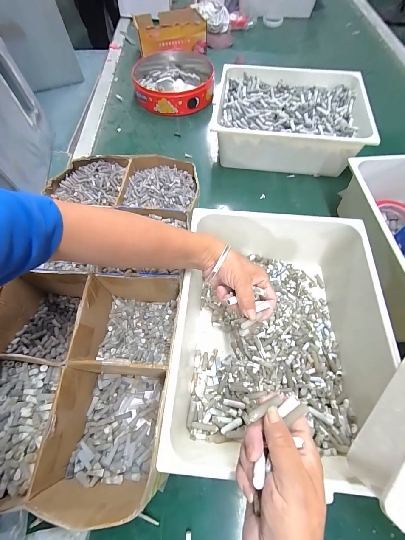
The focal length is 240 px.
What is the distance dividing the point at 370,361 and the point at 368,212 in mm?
322

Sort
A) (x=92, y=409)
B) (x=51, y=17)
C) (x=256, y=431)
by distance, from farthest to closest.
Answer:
1. (x=51, y=17)
2. (x=92, y=409)
3. (x=256, y=431)

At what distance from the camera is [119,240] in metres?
0.270

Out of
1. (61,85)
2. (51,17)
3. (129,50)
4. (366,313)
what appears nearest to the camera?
(366,313)

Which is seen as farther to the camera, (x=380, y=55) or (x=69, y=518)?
(x=380, y=55)

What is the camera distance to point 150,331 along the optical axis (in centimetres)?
40.7

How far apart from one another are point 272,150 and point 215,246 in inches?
14.42

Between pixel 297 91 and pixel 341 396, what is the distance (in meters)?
0.684

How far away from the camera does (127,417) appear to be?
359 millimetres

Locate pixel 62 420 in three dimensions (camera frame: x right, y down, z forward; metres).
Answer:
(-0.166, 0.179, 0.286)

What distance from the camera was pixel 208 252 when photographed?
1.047 ft

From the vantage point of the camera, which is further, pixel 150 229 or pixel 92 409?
pixel 92 409

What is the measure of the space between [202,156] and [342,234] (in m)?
0.432

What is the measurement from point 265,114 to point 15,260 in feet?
2.023

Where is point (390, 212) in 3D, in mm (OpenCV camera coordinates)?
(410, -125, 526)

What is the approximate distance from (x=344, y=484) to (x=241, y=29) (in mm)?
1277

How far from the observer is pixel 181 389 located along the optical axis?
1.235 feet

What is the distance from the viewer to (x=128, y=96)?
30.02 inches

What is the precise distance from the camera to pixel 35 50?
0.704 meters

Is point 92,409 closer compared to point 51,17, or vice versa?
point 92,409

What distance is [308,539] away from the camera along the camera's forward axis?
16.0cm

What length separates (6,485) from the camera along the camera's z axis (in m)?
0.266

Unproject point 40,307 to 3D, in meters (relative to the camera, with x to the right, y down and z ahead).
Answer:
(-0.283, 0.065, 0.420)
